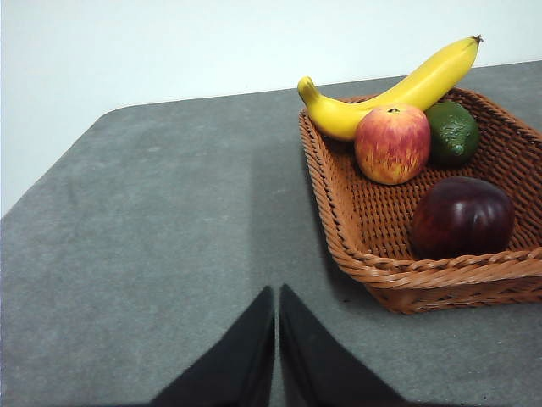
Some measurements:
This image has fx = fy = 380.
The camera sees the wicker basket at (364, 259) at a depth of 21 cm.
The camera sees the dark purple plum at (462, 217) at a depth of 24 cm.
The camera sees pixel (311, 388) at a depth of 7 cm.
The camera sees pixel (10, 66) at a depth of 64 cm.
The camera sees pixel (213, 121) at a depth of 60 cm.
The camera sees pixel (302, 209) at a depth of 37 cm.
